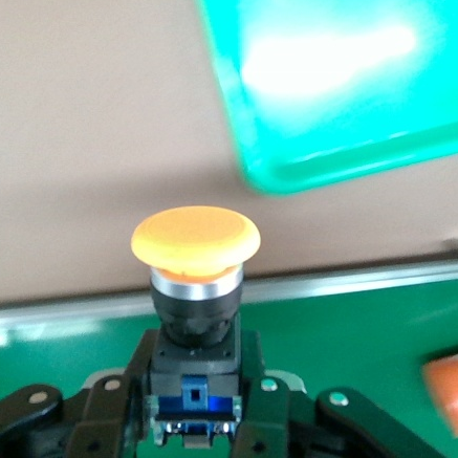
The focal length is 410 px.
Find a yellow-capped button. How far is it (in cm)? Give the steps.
Location: (196, 242)
Opposite edges: (132, 236), (258, 246)
Span in pixels = sqrt((258 - 132)**2 + (246 - 236)**2) = 126 px
Physical span ~ 3.9 cm
Distance from the camera = focal length * physical span / span in pixels = 410 * 3.9 / 126 = 12.7 cm
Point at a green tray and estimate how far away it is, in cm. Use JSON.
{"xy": [361, 65], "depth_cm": 30.7}
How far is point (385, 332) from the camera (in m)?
0.276
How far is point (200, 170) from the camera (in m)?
0.330
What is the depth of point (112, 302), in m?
0.298
